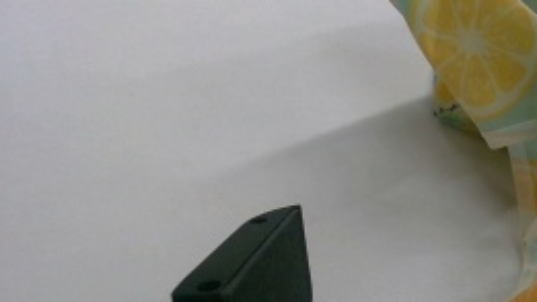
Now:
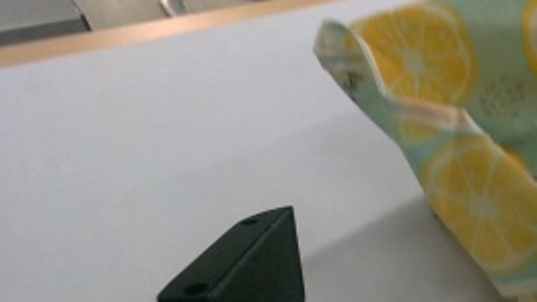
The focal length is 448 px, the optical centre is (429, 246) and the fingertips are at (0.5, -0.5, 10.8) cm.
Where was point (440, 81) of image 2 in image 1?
out of view
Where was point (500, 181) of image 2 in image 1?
[489, 8]
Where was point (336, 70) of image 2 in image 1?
out of view
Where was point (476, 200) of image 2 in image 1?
[464, 33]
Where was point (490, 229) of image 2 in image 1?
[478, 66]
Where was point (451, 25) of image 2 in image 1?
out of view
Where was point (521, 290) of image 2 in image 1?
[511, 138]
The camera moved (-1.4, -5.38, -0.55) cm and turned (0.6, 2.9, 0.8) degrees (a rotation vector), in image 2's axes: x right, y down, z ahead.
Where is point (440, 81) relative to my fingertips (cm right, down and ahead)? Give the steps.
Match in image 1: out of view, so can't triangulate
Estimated depth ≈ 16.7 cm
Right of the camera = (x − centre x) × depth ÷ focal length = (440 − 429) × 16.7 ÷ 448 = 0.4 cm
Down from the camera = (y − centre y) × depth ÷ focal length = (81 − 246) × 16.7 ÷ 448 = -6.2 cm
Offset = (right, down, depth) − fingertips = (0.4, -6.2, 16.7) − (0.5, -0.5, 10.8) = (-0.1, -5.7, 5.9) cm
Would the fingertips close on that exact spot? no
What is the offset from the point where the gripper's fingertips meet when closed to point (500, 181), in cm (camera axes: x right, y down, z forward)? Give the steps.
Match in image 1: (489, 8)
Lens distortion: small
Corrected for the turn = (489, 8) rotated by (-0.6, -2.9, -0.8) degrees = (463, 15)
Disparity in y = 15 − 181 = -166 px
Pixels from centre = 15 − 246 = -231 px
Depth = (focal length × move down − pixels from centre × move ahead) ÷ disparity = (448 × (-5.38) − (-231) × (-0.55)) ÷ (-166) = (-2410.24 − 127.05) ÷ (-166) = -2537.29 ÷ (-166) = 15.3 cm
Right of the camera = (x − centre x) × depth ÷ focal length = (500 − 429) × 15.3 ÷ 448 = 2.4 cm
Down from the camera = (y − centre y) × depth ÷ focal length = (181 − 246) × 15.3 ÷ 448 = -2.2 cm
Offset = (right, down, depth) − fingertips = (2.4, -2.2, 15.3) − (0.5, -0.5, 10.8) = (1.9, -1.7, 4.5) cm
Would the fingertips close on that exact spot? no
